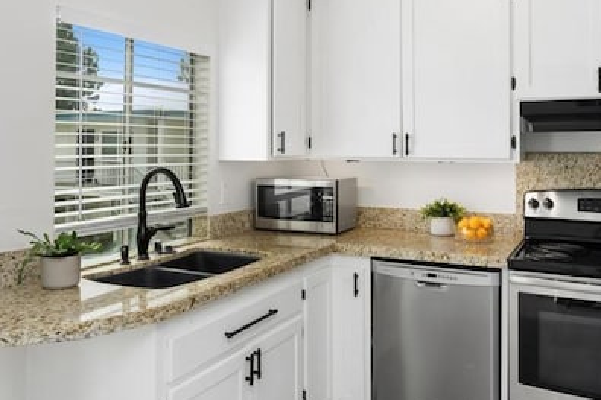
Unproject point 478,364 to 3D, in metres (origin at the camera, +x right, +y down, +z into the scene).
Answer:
(0.83, 0.75, 2.63)

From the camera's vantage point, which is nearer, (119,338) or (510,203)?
(119,338)

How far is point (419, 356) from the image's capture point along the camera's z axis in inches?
109

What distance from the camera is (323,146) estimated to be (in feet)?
10.7

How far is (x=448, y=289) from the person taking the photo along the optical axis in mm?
2666

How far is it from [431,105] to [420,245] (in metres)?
0.76

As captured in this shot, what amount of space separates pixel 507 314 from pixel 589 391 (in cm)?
43

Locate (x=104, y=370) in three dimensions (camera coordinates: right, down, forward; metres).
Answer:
(-0.64, 0.55, 1.84)

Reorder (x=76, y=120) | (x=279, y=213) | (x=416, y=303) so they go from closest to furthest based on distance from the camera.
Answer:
1. (x=76, y=120)
2. (x=416, y=303)
3. (x=279, y=213)

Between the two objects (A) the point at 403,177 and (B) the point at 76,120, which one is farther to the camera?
(A) the point at 403,177

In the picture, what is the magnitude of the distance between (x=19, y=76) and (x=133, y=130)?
638mm

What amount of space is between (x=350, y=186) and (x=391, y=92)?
0.63m

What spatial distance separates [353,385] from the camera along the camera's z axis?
295 cm

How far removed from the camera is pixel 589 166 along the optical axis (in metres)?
2.93

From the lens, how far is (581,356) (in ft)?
7.94

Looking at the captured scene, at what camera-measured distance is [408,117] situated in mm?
3025

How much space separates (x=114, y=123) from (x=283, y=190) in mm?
1159

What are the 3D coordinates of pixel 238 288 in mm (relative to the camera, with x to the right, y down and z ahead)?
(-237, 329, 2105)

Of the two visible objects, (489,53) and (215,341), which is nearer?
(215,341)

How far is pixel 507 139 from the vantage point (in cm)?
280

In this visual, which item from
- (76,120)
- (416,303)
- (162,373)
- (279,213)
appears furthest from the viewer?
(279,213)

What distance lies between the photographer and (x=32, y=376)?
6.63 feet

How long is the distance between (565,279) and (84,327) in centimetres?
195
